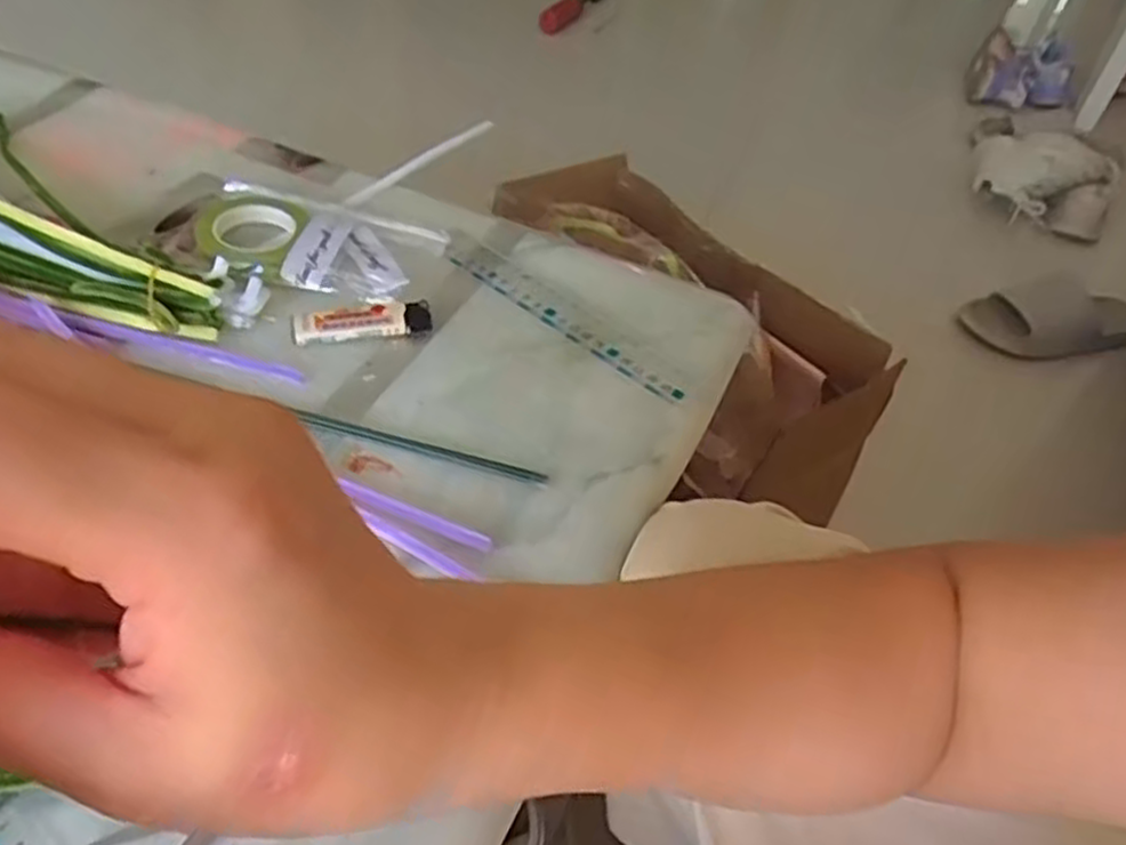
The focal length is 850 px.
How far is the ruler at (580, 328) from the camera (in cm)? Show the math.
Edge pixels: (451, 238), (686, 395)
True span ≈ 17.2 cm
Apparent span = √((686 - 451)² + (395 - 238)²) = 283 px
Depth = focal length · true span / apparent span = 850 · 17.2 / 283 = 51.7 cm
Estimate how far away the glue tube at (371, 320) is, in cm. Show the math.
Edge pixels: (292, 327), (432, 316)
True span ≈ 8.2 cm
Apparent span = √((432 - 292)² + (327 - 316)²) = 140 px
Depth = focal length · true span / apparent span = 850 · 8.2 / 140 = 49.8 cm
